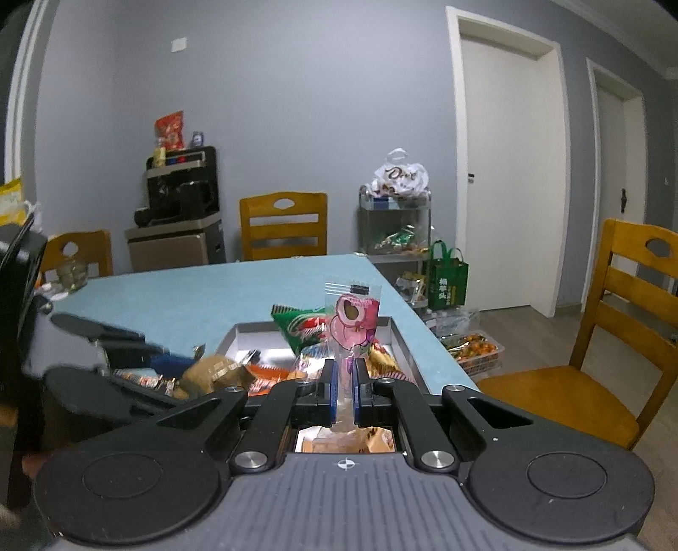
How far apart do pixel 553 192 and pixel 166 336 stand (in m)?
2.387

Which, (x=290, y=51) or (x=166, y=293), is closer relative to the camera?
(x=166, y=293)

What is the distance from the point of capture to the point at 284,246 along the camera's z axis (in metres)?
1.618

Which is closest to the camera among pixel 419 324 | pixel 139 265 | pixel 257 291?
pixel 419 324

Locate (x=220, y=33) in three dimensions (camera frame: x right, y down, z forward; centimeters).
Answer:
(-69.9, -144.2, 122.6)

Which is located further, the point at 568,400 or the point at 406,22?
the point at 406,22

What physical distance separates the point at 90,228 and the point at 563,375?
240.0 centimetres

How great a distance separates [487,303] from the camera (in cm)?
215.6

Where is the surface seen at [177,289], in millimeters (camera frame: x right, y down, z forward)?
(-367, -3, 624)

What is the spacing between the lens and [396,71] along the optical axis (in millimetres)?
1427

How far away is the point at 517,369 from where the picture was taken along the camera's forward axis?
60.63 inches

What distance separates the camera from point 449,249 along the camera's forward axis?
1701 millimetres

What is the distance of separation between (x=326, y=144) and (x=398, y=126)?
410mm

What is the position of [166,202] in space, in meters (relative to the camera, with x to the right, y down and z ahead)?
(-0.934, -0.461, 1.417)

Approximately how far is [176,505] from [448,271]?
1751 millimetres

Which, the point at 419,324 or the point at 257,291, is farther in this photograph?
the point at 257,291

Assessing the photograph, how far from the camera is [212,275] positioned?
2.284ft

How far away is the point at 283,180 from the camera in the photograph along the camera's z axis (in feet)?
5.142

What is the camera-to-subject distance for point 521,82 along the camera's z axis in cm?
162.1

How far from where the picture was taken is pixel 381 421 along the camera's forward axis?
0.093 metres

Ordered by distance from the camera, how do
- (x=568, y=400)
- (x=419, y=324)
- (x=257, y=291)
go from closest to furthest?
1. (x=419, y=324)
2. (x=257, y=291)
3. (x=568, y=400)

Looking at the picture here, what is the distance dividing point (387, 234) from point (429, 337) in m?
1.277

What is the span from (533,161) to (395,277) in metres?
1.360
